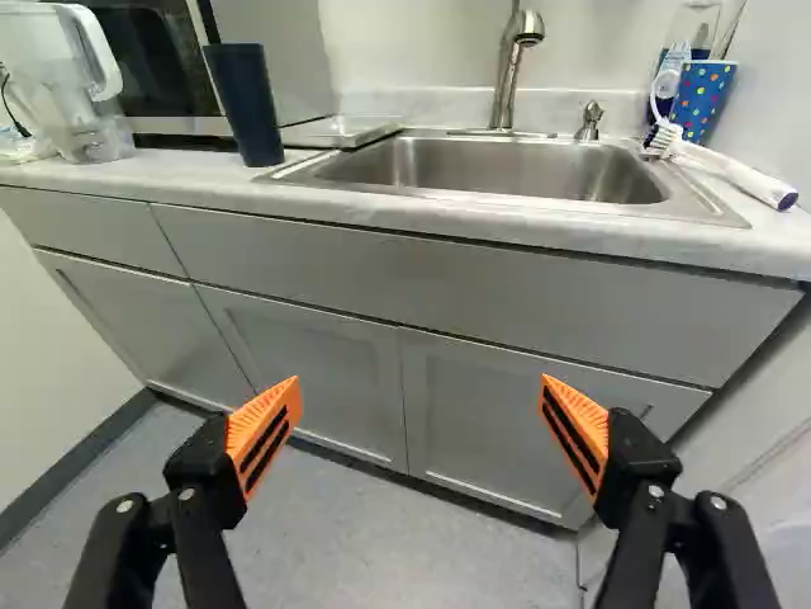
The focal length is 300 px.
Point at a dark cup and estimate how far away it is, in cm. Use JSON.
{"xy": [245, 108], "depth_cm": 47.5}
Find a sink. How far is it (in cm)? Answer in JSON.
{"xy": [691, 203], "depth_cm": 34.6}
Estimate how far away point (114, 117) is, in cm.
59.5
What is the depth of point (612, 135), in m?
0.727
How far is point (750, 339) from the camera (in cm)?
33.7
